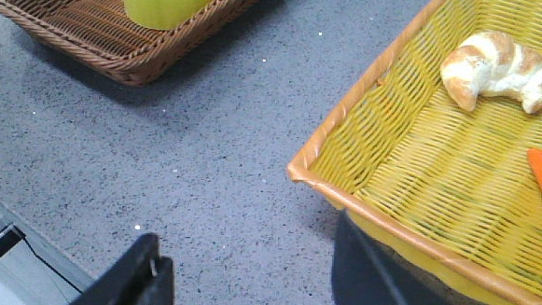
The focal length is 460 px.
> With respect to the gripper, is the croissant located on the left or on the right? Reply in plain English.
Right for the croissant.
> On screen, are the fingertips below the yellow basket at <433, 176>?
Yes.
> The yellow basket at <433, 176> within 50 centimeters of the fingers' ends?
yes
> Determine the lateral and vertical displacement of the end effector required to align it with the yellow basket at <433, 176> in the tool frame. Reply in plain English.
Move the gripper 15.6 centimeters right and 9.6 centimeters down.
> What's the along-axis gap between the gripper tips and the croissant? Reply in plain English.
Still 32.5 centimeters.
